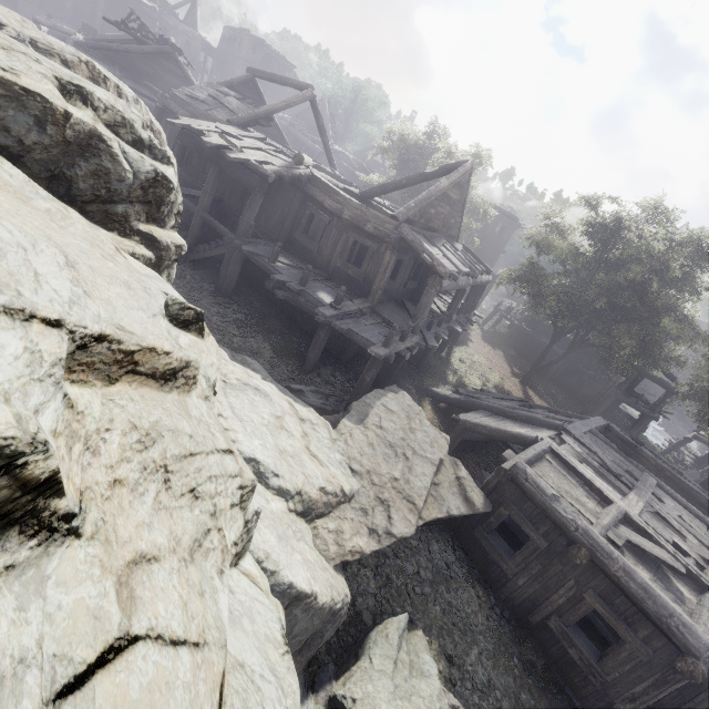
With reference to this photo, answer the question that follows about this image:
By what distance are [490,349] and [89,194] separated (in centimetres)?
2787

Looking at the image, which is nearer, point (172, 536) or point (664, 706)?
point (172, 536)

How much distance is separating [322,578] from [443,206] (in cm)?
1451

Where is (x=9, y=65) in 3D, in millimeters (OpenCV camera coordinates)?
(-3578, -2992, 3676)

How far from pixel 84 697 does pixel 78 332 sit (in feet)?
5.07

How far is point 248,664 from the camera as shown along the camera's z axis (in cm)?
210

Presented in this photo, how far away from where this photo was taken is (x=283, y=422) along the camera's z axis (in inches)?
292

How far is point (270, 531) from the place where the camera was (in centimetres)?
498

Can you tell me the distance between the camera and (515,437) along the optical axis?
36.5ft

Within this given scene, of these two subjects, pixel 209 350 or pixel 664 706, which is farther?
pixel 664 706

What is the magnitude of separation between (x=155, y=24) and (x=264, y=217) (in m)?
40.6

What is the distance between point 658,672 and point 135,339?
10.7m

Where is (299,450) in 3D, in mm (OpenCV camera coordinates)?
(-1090, 1905, 7047)

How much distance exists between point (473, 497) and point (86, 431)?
8.94 metres

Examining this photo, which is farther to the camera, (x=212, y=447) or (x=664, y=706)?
(x=664, y=706)

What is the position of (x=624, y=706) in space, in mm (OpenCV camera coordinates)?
(5478, 7143, 7199)

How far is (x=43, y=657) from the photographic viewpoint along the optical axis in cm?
109

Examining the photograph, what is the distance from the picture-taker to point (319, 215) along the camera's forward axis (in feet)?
46.0

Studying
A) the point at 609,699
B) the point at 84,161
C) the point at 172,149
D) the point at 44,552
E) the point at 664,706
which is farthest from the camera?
the point at 172,149

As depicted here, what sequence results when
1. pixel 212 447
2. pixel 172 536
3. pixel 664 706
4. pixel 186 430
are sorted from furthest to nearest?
1. pixel 664 706
2. pixel 212 447
3. pixel 186 430
4. pixel 172 536

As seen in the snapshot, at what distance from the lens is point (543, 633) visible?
8359 mm

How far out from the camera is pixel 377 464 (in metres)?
8.01

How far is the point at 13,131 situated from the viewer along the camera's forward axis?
3.66 meters
